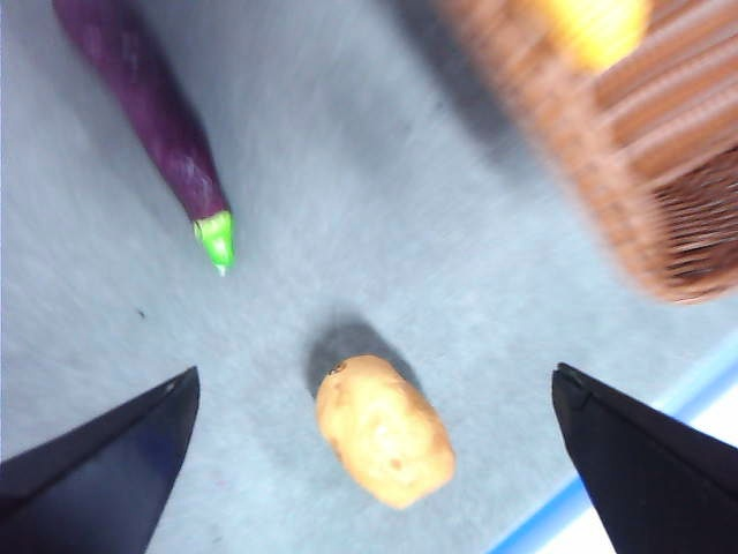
The fingertips will meet the blue strip at column 551, row 516 after a gripper-frame move of 117 millimeters to the right, 202 millimeters down and 160 millimeters forward.
The gap from the gripper tips to the potato at column 384, row 431 is around 149 millimeters.
I need to move sideways to line up with the eggplant at column 149, row 114, and the move is 117 millimeters to the left.
Along the gripper's pointing direction, the eggplant at column 149, row 114 lies ahead of the fingertips by 168 millimeters.
To be aimed dead at the eggplant at column 149, row 114, I should move in my camera view up.
